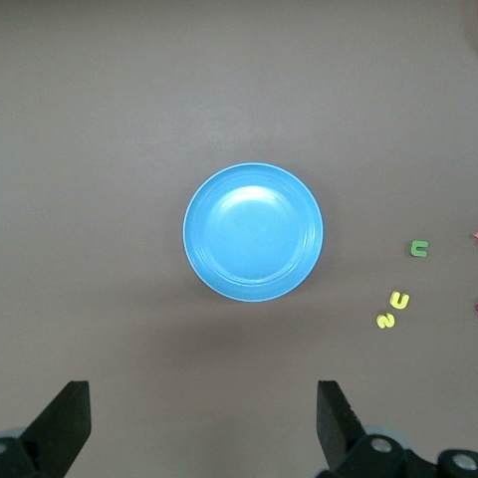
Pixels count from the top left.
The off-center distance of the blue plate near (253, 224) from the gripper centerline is 45 mm right.
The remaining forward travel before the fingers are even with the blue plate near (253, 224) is 404 mm.
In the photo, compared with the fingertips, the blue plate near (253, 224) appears higher.
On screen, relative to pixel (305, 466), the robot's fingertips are higher.
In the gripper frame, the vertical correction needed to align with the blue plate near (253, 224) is 54 mm up.
